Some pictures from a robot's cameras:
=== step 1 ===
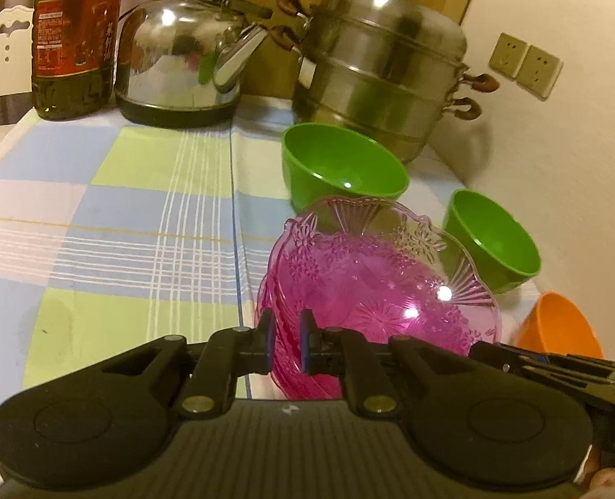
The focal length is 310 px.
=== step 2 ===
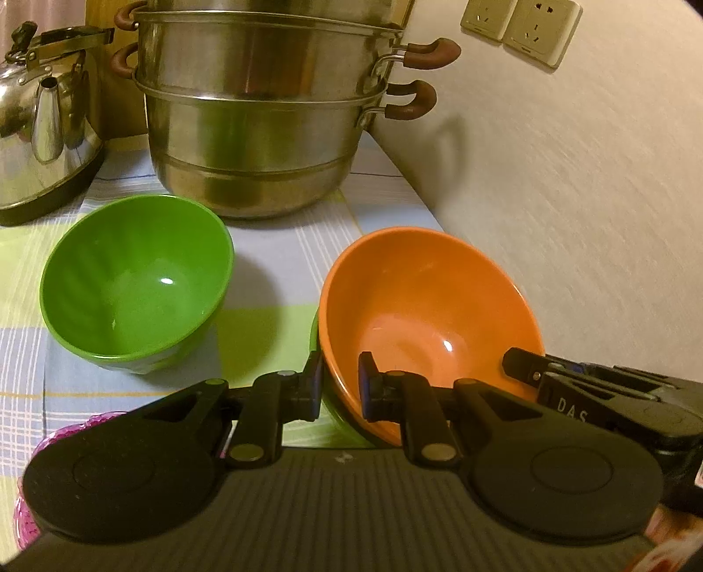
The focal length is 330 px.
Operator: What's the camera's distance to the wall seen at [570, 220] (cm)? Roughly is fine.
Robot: 26
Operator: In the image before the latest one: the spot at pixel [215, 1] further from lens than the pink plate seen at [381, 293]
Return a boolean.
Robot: true
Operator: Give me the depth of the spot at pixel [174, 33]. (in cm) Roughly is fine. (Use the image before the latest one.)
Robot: 33
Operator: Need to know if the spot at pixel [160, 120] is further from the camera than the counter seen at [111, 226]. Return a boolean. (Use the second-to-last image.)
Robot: true
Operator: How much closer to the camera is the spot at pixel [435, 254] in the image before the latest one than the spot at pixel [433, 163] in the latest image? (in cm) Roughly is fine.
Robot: 20
